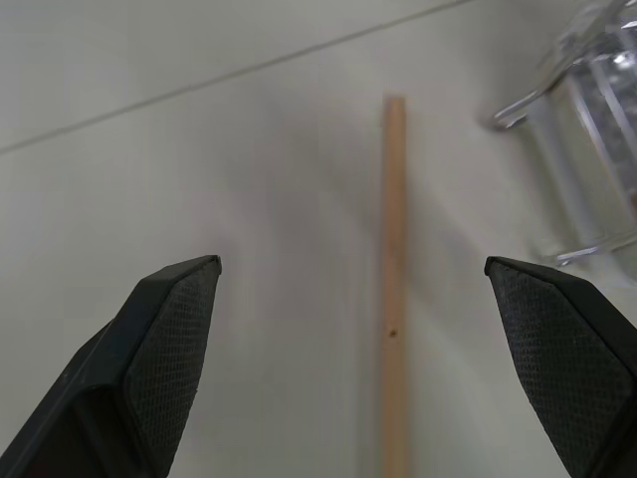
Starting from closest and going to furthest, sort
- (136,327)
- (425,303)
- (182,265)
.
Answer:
1. (136,327)
2. (182,265)
3. (425,303)

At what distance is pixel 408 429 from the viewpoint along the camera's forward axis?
116 millimetres

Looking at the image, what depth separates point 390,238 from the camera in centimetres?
13.7

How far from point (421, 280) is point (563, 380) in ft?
0.203

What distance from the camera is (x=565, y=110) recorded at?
0.133 meters

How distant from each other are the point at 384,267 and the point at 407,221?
0.061 ft

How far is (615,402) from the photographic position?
0.191ft

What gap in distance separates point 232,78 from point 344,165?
62mm

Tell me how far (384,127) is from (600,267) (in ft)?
0.297

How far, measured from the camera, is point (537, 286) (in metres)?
0.079

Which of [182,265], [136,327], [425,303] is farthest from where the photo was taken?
[425,303]

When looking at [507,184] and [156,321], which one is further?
[507,184]

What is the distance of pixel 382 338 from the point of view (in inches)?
5.02

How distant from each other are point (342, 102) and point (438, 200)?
0.054 meters

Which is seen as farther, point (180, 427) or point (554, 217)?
point (554, 217)

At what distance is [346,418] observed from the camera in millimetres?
120

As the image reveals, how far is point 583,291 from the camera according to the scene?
0.071 meters

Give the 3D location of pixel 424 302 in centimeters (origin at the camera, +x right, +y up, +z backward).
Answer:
(3.4, -2.0, -12.8)

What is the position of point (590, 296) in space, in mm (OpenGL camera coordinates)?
(49, -10, -70)

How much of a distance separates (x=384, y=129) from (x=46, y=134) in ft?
0.442

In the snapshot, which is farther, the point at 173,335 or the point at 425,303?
the point at 425,303

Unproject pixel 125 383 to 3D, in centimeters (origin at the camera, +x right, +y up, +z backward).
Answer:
(-2.8, -2.1, -5.7)

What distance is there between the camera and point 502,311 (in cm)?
9.4
